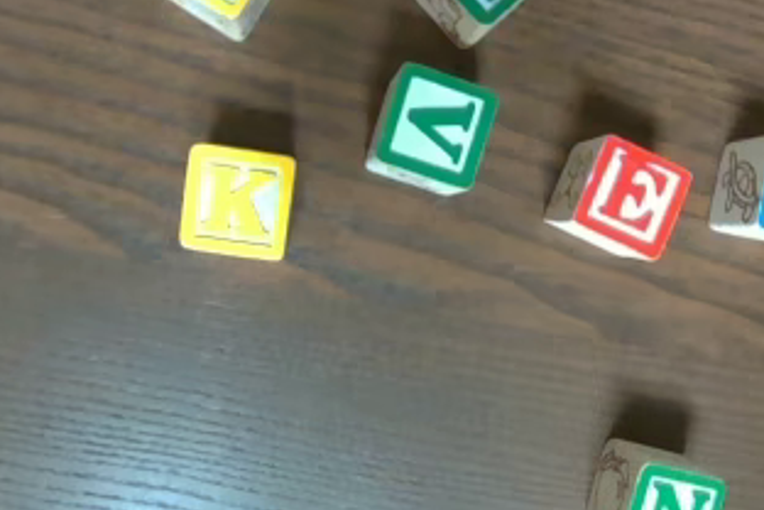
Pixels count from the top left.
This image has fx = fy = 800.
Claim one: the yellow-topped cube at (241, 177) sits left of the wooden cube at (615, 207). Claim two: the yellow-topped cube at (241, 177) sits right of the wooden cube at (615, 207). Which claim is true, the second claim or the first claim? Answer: the first claim
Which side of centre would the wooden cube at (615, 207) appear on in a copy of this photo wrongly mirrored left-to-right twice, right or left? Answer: right
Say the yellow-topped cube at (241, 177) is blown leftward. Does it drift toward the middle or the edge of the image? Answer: the edge
